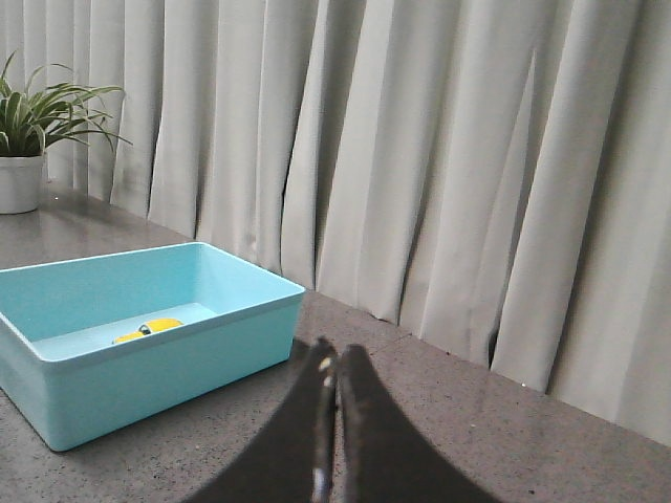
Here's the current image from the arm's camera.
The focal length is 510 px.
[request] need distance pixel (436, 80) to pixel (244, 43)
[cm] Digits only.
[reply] 41.8
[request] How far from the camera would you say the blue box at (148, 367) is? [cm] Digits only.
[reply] 51.0
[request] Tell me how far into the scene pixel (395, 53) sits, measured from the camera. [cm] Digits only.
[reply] 76.4
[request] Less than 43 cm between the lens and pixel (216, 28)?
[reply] no
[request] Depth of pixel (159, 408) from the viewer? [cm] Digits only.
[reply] 54.2
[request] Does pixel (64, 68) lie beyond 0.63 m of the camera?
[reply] yes
